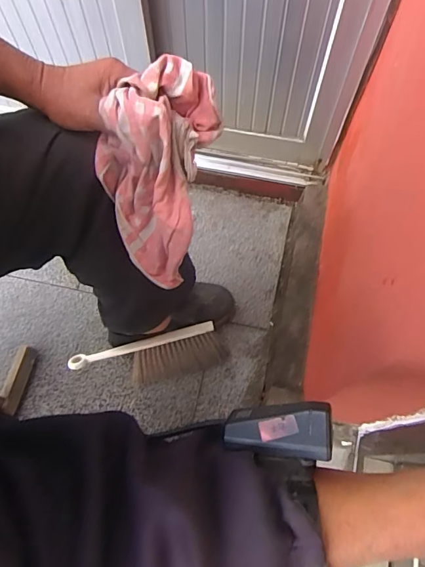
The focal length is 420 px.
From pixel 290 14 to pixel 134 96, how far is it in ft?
1.463

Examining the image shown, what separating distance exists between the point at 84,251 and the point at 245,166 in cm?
48.7

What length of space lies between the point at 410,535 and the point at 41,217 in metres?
0.477

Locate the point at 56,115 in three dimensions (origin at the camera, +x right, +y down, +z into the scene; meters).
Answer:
(-0.157, -0.169, 0.426)

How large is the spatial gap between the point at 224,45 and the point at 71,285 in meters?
0.556

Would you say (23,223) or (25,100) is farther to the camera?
(23,223)

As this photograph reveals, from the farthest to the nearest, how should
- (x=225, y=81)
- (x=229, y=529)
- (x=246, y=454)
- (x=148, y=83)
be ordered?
(x=225, y=81), (x=148, y=83), (x=246, y=454), (x=229, y=529)

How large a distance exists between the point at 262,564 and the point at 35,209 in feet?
1.437

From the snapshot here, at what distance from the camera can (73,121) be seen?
426 mm

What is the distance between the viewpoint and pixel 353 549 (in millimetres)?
238

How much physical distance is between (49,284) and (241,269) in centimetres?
41.1

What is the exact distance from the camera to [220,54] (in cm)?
78.0

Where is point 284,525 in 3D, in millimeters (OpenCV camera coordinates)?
(40, 132, 231)

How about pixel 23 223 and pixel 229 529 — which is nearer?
pixel 229 529

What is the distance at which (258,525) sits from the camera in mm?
229

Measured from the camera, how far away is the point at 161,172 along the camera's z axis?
0.410 m

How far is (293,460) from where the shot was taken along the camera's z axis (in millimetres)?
269

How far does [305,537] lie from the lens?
0.745 feet

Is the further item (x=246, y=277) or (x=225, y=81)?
(x=246, y=277)

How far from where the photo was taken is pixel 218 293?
85.5 centimetres

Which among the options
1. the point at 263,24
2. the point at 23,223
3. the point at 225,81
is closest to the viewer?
the point at 23,223

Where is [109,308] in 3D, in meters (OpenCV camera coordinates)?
(-0.169, 0.040, 0.695)

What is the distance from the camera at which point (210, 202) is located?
0.972 metres
